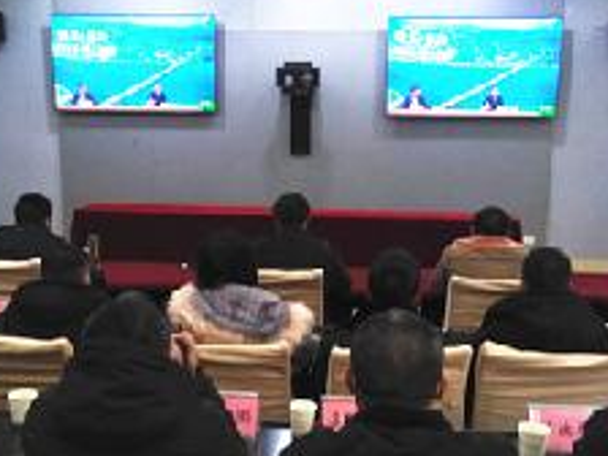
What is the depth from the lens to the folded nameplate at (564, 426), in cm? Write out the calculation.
Edge pixels: (527, 411), (593, 411)
Real size parallel to the image plane ≈ 16.7 cm
Size in pixels = 593 - 527 = 66 px
Focal length ≈ 780 px
Distance = focal length · real size / size in pixels = 780 · 16.7 / 66 = 197.4 cm
